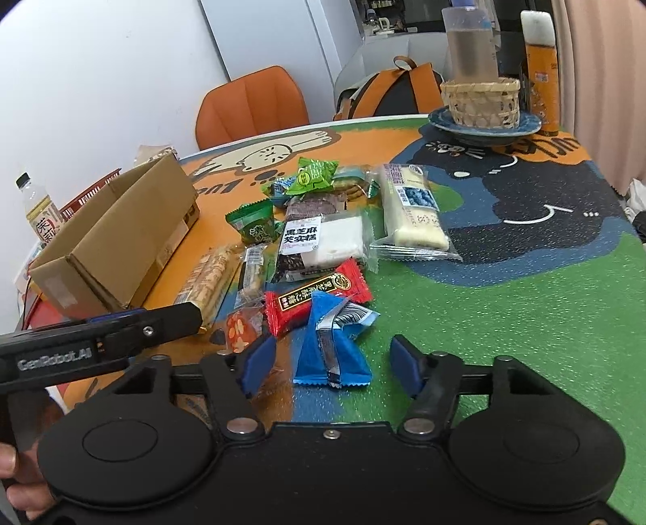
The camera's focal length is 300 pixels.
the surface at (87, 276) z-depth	205 mm
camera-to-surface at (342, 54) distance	995 mm
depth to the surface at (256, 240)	275 mm
